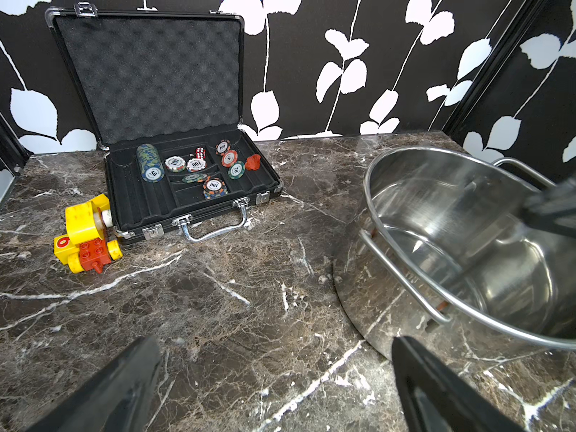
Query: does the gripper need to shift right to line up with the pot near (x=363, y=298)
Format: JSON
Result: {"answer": true}
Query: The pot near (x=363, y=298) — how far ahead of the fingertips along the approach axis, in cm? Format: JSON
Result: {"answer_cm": 15.7}
